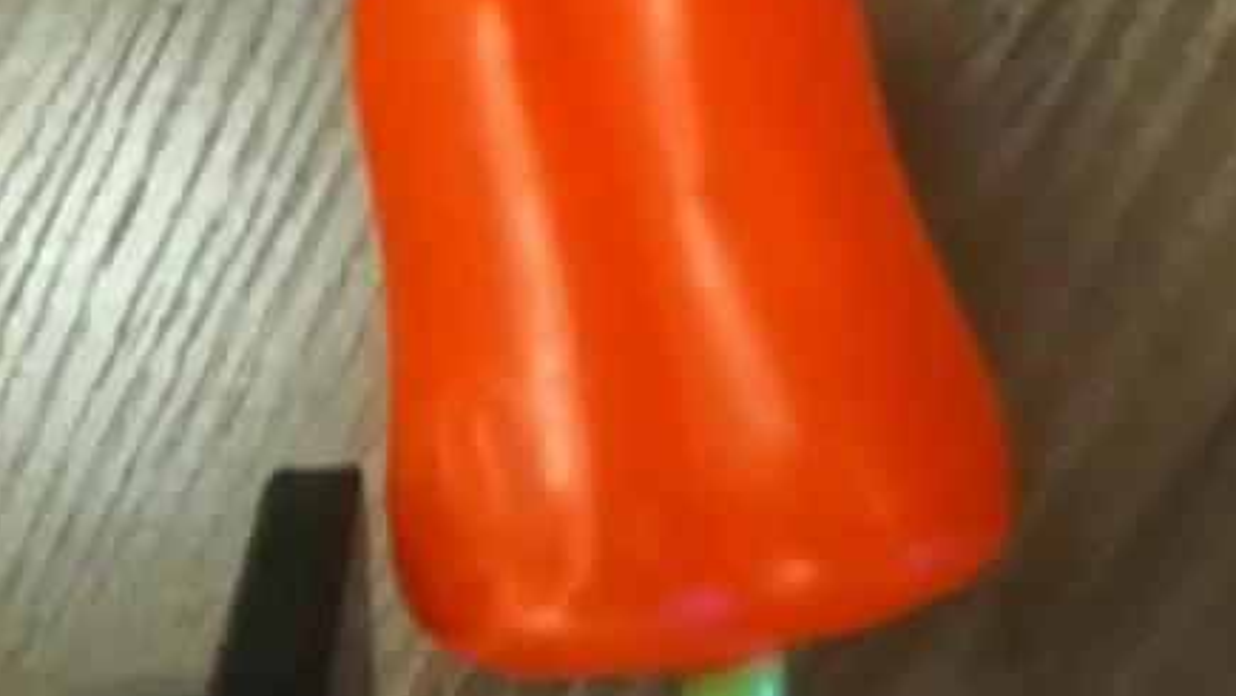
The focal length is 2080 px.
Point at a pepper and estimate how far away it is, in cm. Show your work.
Pixel: (683, 285)
Edge pixels: (388, 451), (942, 262)
Size in pixels = √((942 - 388)² + (451 - 262)²) = 585 px
Physical size ≈ 4.4 cm
Distance from the camera = focal length × physical size / size in pixels = 2080 × 4.4 / 585 = 15.6 cm
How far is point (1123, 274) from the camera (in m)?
0.176
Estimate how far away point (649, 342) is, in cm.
14.8
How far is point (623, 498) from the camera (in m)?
0.148
